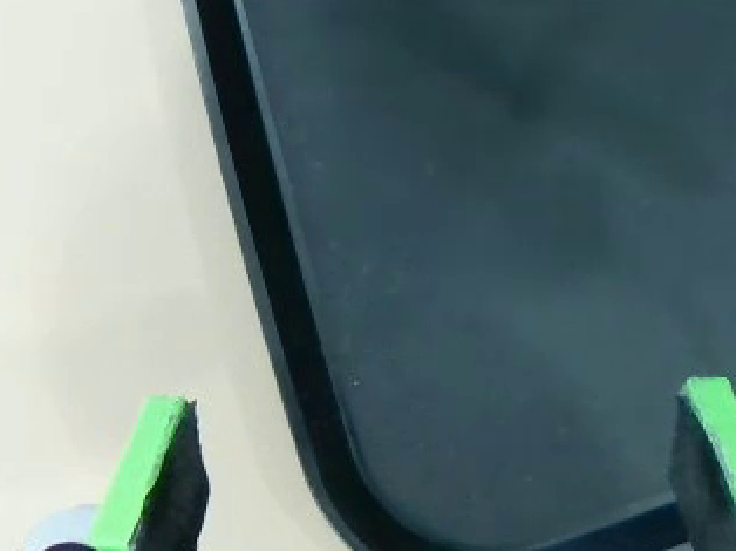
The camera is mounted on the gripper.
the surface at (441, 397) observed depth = 24.9 centimeters.
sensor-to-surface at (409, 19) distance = 25.2 centimeters.
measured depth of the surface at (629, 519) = 24.5 centimeters.
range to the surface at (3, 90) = 26.1 centimeters.
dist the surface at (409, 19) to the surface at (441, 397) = 11.5 centimeters.
